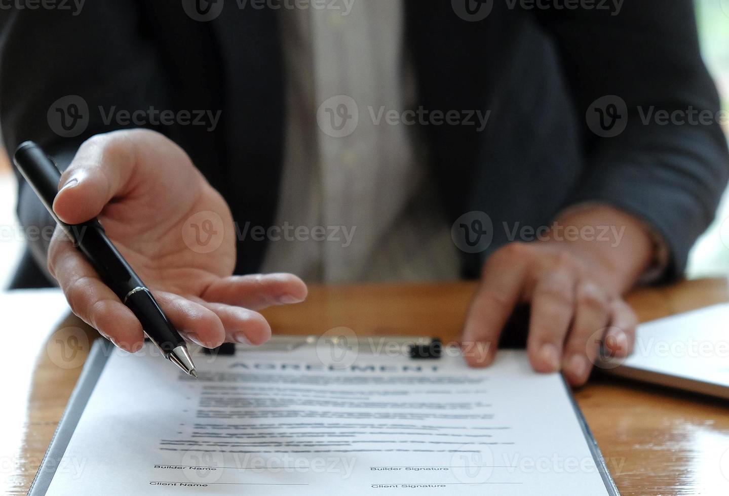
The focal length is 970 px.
Q: What's the camera depth reading for the black pen located at <106, 259>?
A: 40.7 cm
Q: Does the spot at pixel <256, 416> appear deeper in the image than the spot at pixel <567, 319>? True or false?
A: False
Q: What's the camera depth reading for the white document located at <327, 425>?
A: 42.6 cm
Q: Estimate depth: the spot at pixel <90, 300>.
A: 39.1 cm
Q: How far into the scene is the spot at pixel <170, 415>, counting from the camera?
A: 42.8 cm
Q: How far off is the spot at pixel <170, 415> from the black pen located at <106, 259>?
A: 7.6 cm
Q: distance the spot at pixel <256, 416> and the white document located at <327, 425>
A: 3.3 cm
